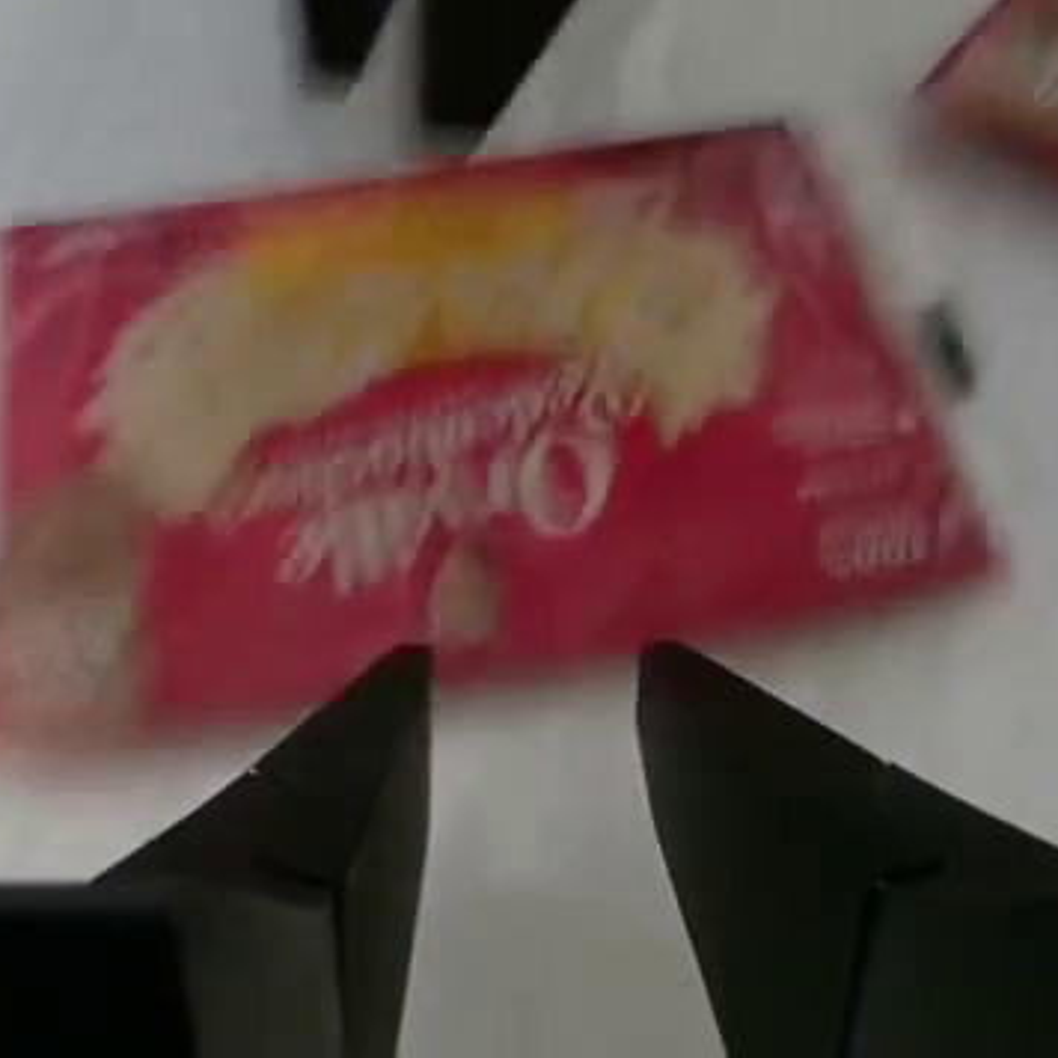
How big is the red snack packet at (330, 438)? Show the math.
Physical size ≈ 15.5 cm
Edges: (2, 498), (888, 337)
Size in the image = √((888 - 2)² + (498 - 337)²) = 901 px
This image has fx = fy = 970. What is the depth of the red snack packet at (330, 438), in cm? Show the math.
Depth = focal length · physical size / size in the image = 970 · 15.5 / 901 = 16.7 cm
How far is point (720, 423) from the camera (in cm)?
16.1
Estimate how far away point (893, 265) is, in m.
0.174
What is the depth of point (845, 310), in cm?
16.9
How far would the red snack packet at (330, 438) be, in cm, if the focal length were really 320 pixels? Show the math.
Depth = focal length · physical size / size in the image = 320 · 15.5 / 901 = 5.5 cm
